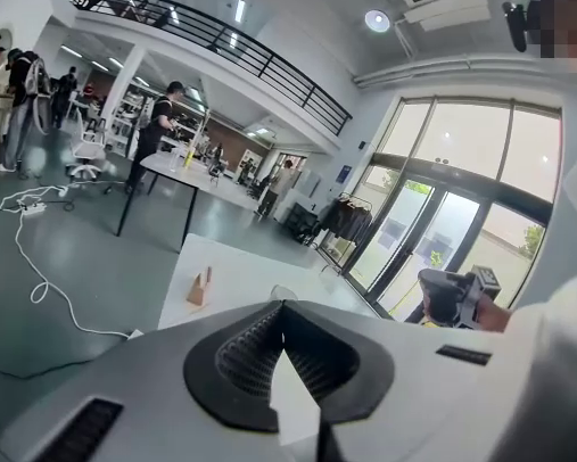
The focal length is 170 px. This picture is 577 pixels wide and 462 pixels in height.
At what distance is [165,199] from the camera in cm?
241.5

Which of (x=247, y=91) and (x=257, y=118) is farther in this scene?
(x=257, y=118)

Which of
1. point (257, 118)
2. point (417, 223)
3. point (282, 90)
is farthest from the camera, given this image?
point (257, 118)

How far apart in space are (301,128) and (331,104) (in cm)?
130.6

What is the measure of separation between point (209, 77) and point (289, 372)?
4.958m

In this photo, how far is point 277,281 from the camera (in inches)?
28.87

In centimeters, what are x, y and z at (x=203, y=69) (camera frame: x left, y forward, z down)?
(173.0, 242.5, -330.6)

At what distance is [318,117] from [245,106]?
2.342 m

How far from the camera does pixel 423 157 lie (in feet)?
9.270

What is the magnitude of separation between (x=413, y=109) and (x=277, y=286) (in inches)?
202.26

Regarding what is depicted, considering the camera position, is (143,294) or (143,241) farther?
(143,241)

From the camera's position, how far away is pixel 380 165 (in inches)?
138.94

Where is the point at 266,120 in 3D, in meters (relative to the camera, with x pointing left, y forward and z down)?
(0.645, 4.685, -3.450)

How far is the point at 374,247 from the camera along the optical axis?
10.477ft

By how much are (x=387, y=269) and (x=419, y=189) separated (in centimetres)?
158.6

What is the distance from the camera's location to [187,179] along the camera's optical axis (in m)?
1.380

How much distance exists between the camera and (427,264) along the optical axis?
234.9cm

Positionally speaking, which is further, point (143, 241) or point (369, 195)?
point (369, 195)

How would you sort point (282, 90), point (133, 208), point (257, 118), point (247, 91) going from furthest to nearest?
1. point (257, 118)
2. point (282, 90)
3. point (247, 91)
4. point (133, 208)

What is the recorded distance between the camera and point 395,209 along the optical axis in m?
3.047

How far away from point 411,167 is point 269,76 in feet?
12.128

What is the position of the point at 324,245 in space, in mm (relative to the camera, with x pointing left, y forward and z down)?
(-920, 4316, 364)

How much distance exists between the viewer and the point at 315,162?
5126 millimetres
